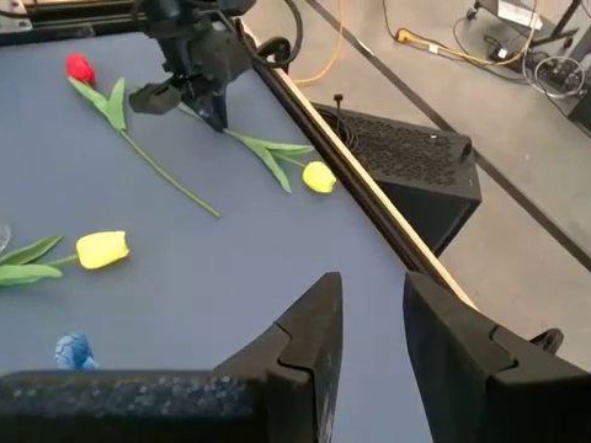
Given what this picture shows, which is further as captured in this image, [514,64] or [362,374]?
[514,64]

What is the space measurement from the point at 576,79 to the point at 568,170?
3.527ft

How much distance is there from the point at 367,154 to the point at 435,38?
234.8 cm

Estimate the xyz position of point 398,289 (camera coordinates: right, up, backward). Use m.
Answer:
(0.123, -0.081, -0.463)

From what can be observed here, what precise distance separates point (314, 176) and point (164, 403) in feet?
1.64

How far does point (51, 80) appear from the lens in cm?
60.8

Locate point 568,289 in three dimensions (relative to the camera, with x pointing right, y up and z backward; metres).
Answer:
(1.146, -0.288, -1.551)

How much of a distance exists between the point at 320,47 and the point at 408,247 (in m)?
2.40

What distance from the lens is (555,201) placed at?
1886 mm

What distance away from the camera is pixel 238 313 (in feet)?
1.40

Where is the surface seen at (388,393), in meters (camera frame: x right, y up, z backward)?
(0.094, -0.174, -0.392)

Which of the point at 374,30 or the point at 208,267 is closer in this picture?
the point at 208,267

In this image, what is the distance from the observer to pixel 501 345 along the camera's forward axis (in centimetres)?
6.3

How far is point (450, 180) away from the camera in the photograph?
0.99 m

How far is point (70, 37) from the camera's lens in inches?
26.41

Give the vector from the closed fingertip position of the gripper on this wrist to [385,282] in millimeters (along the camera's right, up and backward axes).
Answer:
(87, -53, -360)

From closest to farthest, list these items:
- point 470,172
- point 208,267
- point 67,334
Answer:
point 67,334, point 208,267, point 470,172

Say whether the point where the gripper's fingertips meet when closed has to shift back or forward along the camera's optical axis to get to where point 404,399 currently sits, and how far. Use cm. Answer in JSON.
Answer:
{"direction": "forward", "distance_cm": 28.2}

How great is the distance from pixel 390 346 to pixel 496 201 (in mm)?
1677

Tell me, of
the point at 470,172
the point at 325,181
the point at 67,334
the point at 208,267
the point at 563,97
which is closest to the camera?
the point at 67,334

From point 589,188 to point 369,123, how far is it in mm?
1631

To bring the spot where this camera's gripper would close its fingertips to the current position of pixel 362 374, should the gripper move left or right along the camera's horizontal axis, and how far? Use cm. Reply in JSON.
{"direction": "right", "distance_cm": 4.7}

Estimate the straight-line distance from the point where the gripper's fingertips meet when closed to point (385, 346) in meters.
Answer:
0.34

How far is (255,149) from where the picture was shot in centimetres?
56.8

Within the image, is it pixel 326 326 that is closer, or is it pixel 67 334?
pixel 326 326

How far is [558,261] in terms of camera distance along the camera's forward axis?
1639 millimetres

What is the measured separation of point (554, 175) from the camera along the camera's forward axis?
2.01m
